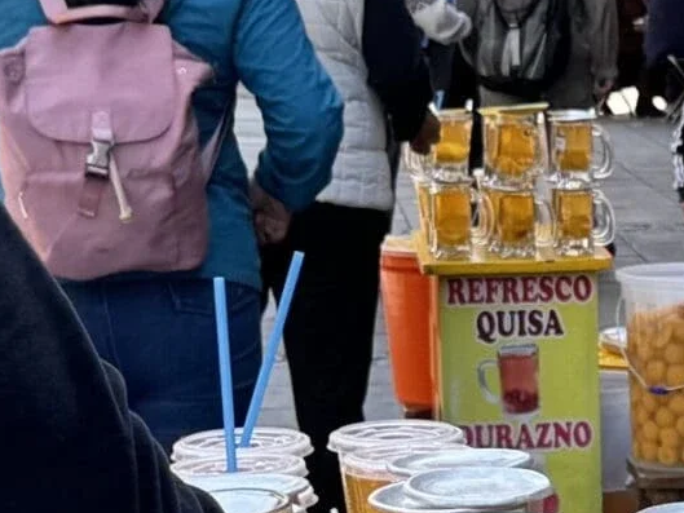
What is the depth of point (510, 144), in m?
6.70
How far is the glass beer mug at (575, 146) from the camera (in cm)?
678.5
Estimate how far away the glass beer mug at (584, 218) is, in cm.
674.2
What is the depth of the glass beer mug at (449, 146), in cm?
680.9
